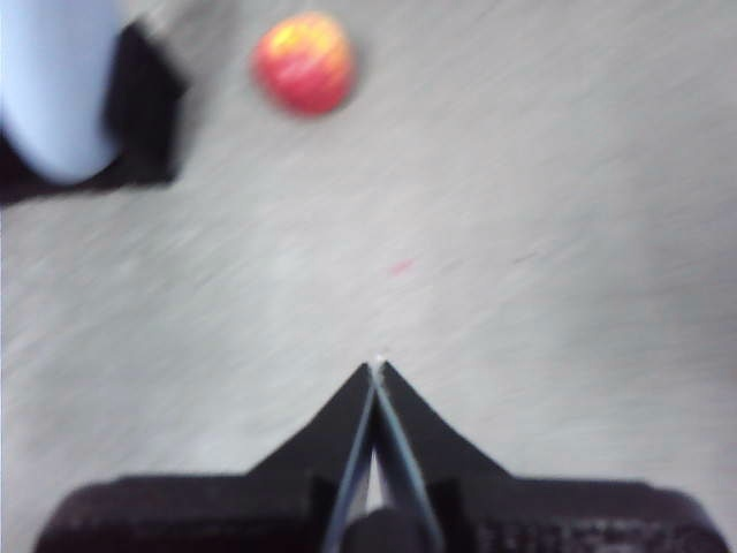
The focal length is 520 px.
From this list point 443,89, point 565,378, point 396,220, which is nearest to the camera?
point 565,378

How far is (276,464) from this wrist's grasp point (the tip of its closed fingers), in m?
0.055

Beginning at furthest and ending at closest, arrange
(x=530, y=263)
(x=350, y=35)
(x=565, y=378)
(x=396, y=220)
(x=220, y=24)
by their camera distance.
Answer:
(x=220, y=24), (x=350, y=35), (x=396, y=220), (x=530, y=263), (x=565, y=378)

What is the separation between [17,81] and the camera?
0.323 meters

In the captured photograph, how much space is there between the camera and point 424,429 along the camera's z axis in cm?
9.4

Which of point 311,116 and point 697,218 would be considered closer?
point 697,218

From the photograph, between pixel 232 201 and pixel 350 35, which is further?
pixel 350 35

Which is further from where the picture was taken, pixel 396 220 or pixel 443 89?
pixel 443 89

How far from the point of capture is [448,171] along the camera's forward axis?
16.07 inches

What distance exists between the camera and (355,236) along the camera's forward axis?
0.403 m

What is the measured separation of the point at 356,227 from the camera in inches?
15.98

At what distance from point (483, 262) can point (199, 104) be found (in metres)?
0.306

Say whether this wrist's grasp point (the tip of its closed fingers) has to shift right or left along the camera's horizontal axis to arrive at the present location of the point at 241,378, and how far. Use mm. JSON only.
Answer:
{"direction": "left", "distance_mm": 99}

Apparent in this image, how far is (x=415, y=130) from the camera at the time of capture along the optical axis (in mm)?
429

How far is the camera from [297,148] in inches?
17.59

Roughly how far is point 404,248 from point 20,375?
32.2 cm

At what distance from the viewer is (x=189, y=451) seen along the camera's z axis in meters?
0.366

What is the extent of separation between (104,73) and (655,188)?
16.50 inches

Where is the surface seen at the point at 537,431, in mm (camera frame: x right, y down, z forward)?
(100, 98, 327)

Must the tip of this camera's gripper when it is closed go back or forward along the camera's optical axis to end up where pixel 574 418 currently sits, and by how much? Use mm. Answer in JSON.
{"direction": "forward", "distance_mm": 192}

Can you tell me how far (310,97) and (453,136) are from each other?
0.118 metres

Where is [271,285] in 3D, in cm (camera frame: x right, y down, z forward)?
(-8.3, 0.8, 40.2)

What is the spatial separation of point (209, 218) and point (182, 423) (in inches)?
6.55

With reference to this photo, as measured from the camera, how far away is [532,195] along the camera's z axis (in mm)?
386

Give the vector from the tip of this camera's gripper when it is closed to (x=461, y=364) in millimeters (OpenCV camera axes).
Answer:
(57, 35, 218)

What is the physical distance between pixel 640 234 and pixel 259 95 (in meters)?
0.342

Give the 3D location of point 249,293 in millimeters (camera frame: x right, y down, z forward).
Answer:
(-100, 14, 403)
